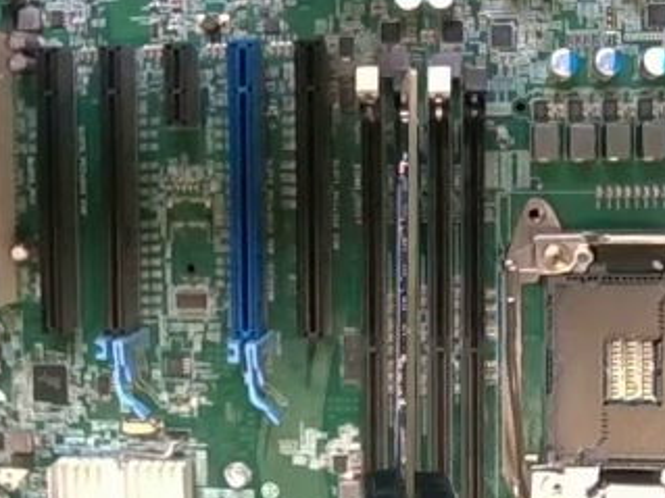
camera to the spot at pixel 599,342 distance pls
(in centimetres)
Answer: About 25.0 cm
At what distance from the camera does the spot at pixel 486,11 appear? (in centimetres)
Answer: About 24.4 cm
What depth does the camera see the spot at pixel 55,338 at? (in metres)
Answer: About 0.270 m
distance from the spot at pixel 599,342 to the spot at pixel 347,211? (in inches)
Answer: About 3.4 in
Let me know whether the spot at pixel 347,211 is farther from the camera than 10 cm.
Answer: Yes
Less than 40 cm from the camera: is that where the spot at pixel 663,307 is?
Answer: Yes
